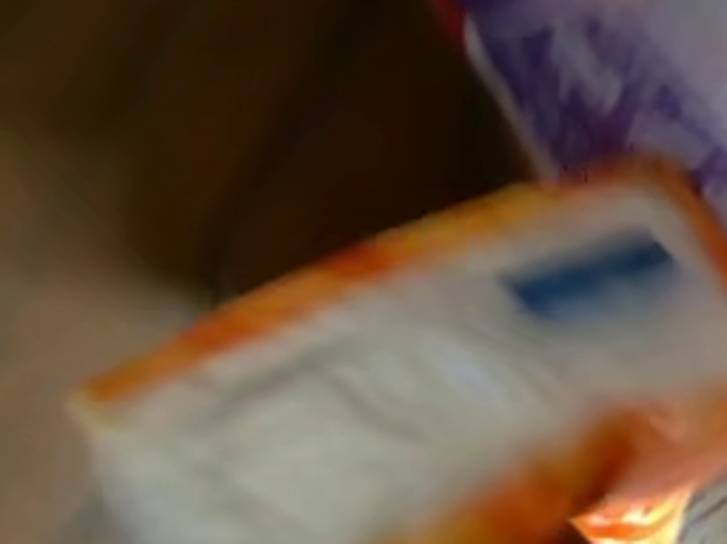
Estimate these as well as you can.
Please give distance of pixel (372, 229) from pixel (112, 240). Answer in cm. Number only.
3
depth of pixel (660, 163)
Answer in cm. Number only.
8
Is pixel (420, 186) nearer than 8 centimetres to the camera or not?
no
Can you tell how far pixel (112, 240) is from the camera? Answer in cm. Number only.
12
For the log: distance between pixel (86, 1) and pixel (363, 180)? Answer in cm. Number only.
4
